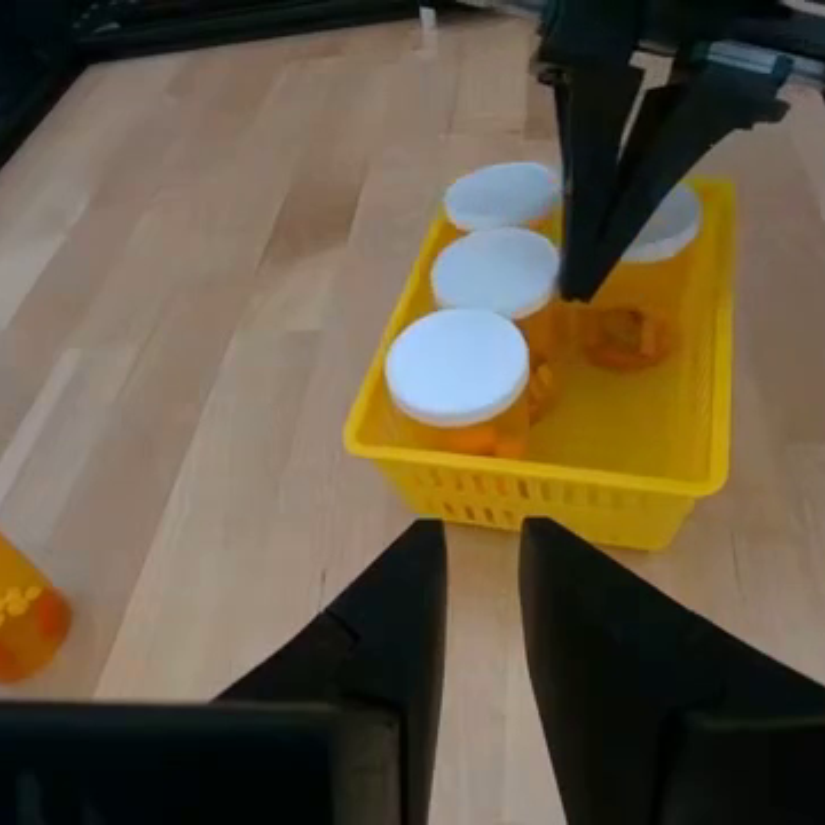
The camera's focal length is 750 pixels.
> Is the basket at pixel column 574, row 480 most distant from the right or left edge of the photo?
left
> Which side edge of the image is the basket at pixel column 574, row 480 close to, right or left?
right
